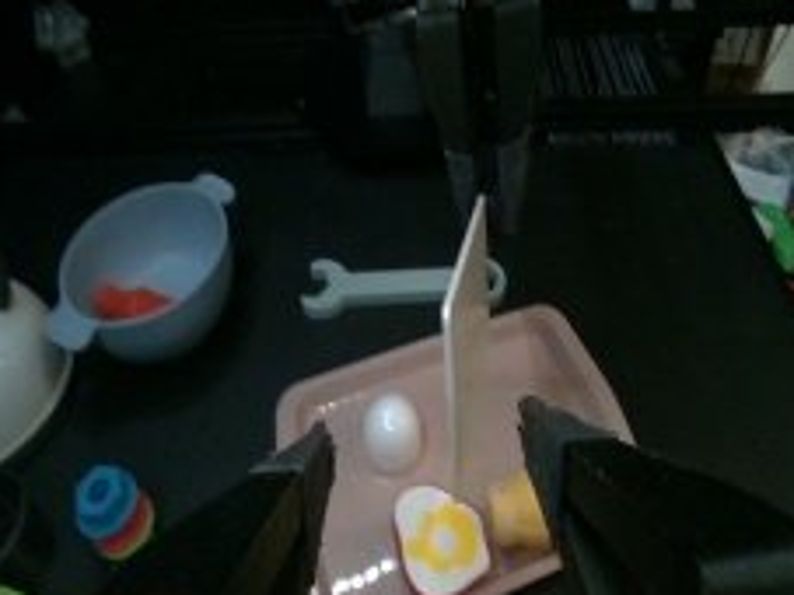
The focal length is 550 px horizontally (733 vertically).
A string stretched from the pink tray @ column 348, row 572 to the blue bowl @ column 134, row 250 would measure two hundred seventy-one millimetres.
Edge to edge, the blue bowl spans one hundred twenty-two millimetres.
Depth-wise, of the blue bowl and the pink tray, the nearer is the pink tray.
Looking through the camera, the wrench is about four hundred fifty-two millimetres away.
